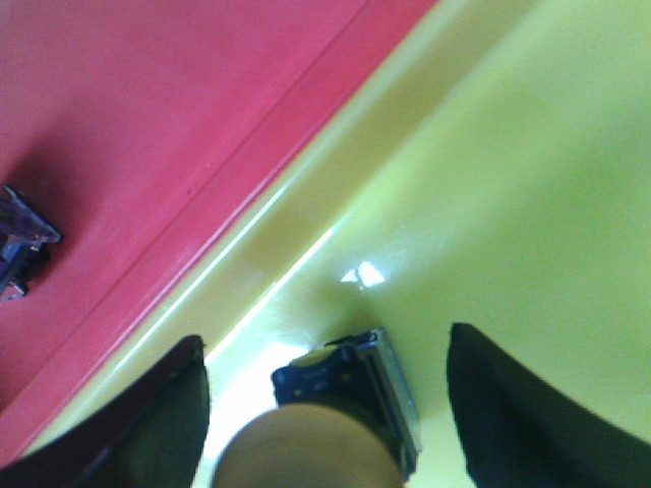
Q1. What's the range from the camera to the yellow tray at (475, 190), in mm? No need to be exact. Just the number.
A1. 155

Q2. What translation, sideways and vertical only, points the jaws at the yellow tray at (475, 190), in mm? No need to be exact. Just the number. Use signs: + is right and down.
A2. +44, -28

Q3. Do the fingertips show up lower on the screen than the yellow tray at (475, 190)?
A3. yes

